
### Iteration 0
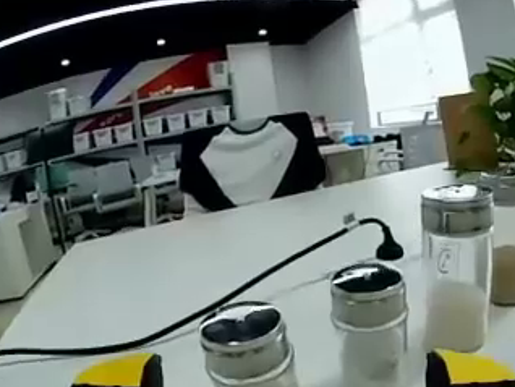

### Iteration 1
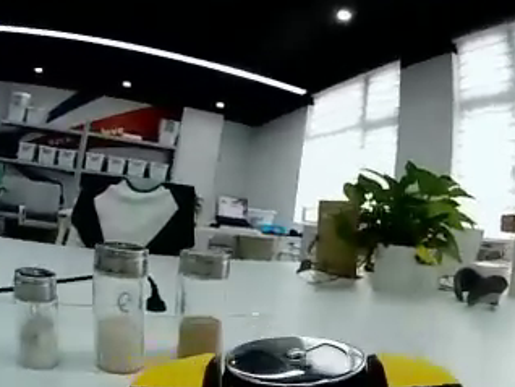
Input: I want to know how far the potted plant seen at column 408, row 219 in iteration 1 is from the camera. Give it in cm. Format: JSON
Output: {"answer_cm": 83.7}

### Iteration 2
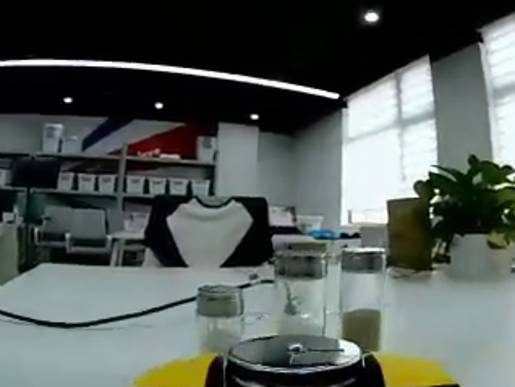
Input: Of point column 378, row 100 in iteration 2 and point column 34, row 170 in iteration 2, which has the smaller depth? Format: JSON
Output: {"answer": "point column 34, row 170 in iteration 2"}

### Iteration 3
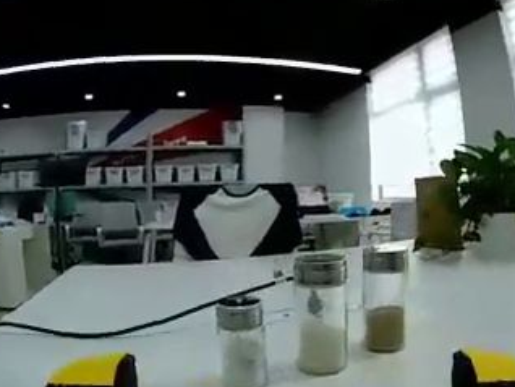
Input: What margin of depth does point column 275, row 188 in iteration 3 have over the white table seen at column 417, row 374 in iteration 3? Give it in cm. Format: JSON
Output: {"answer_cm": 99.7}
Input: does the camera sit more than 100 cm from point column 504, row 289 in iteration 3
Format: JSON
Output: {"answer": false}
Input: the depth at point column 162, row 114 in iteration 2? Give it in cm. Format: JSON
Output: {"answer_cm": 524.6}
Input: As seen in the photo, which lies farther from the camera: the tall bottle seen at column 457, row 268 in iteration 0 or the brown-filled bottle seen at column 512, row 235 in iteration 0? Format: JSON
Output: {"answer": "brown-filled bottle"}
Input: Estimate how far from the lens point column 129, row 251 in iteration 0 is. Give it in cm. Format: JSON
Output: {"answer_cm": 67.5}
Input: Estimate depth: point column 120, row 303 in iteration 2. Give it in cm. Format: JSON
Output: {"answer_cm": 55.1}
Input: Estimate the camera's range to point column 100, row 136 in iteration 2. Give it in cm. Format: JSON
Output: {"answer_cm": 498.7}
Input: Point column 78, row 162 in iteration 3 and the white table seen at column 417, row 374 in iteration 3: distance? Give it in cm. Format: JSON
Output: {"answer_cm": 382.0}
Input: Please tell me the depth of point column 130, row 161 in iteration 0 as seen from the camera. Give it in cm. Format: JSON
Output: {"answer_cm": 465.7}
